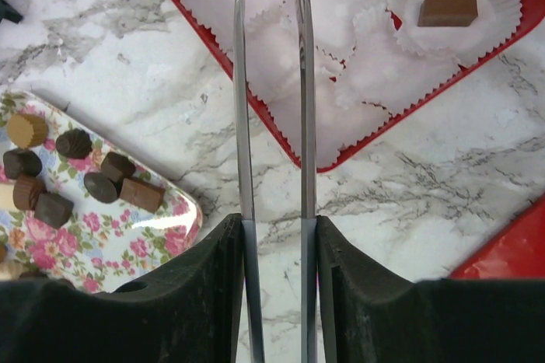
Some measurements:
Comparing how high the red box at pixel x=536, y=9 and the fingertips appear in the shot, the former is higher.
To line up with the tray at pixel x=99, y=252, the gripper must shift left.
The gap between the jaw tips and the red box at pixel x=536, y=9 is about 0.20 m.
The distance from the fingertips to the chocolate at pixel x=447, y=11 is 0.19 m.
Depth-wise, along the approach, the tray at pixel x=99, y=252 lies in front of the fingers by 0.08 m.
